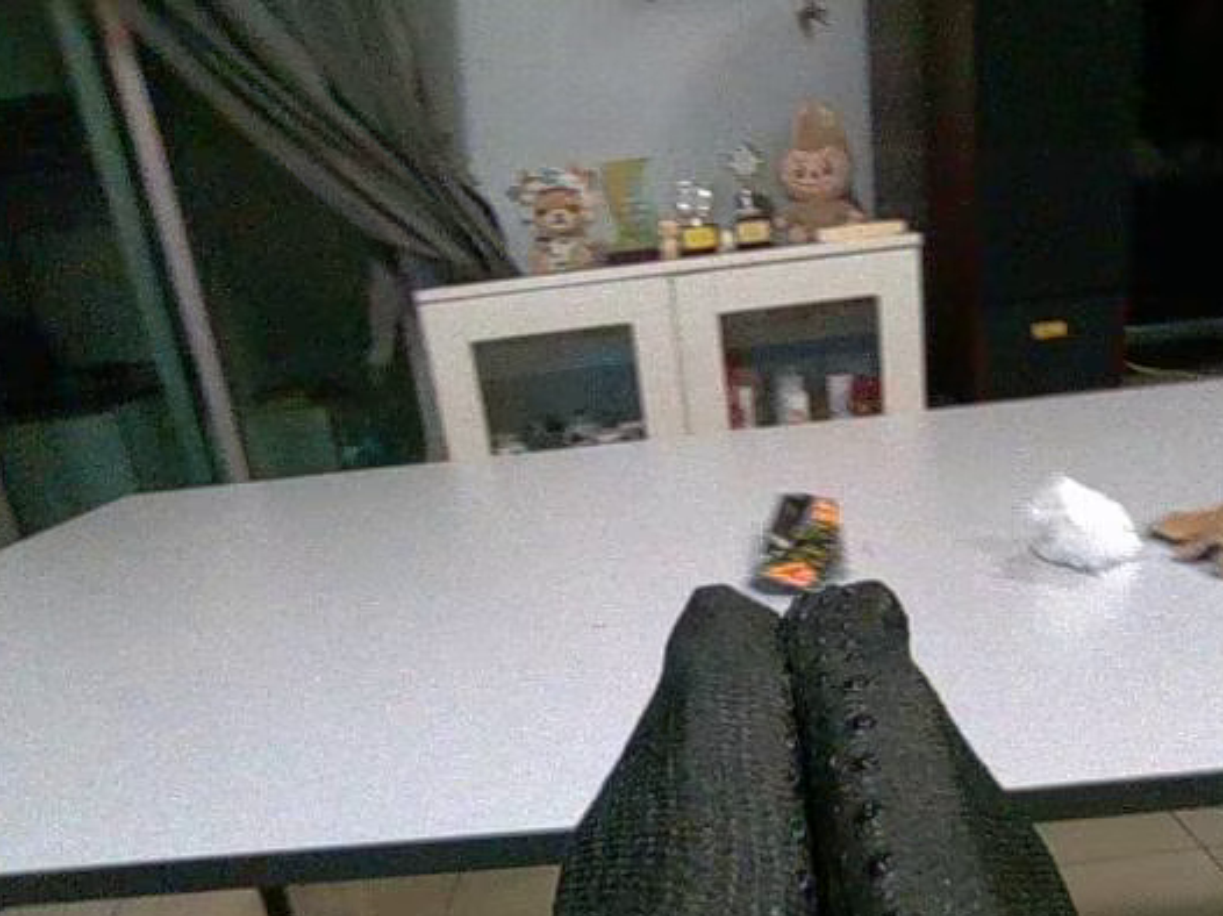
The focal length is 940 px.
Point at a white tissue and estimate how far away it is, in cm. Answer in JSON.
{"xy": [1082, 528], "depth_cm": 54.1}
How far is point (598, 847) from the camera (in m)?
0.065
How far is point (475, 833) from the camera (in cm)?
35.9
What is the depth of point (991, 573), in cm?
54.6
